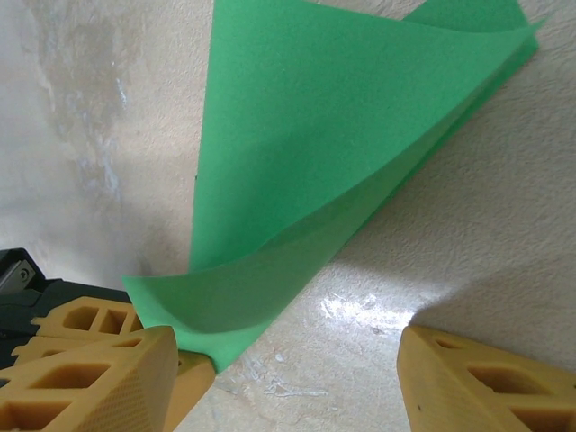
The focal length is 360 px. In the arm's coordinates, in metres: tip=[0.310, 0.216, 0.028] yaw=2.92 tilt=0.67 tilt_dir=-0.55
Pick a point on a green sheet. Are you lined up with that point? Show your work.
Green sheet: pixel (330, 103)
Where the gripper would land, going straight down: (324, 312)
Error right in the image: about 0.004 m
Error up in the image: about 0.061 m
Image right, in the arm's axes = (cos(yaw), sin(yaw)) = (cos(2.92), sin(2.92)) = (-0.976, 0.220)
Image up, in the arm's axes = (-sin(yaw), cos(yaw)) = (-0.220, -0.976)
Move = error right * image right + error up * image up = 0.004 * (-0.976, 0.220) + 0.061 * (-0.220, -0.976) = (-0.017, -0.059) m
Target = tip + move = (0.310, 0.216) + (-0.017, -0.059) = (0.293, 0.157) m
Distance to move = sqrt((-0.017)^2 + (-0.059)^2) = 0.061 m
Lined up (within 0.02 m)? 0.061 >= 0.02, so no
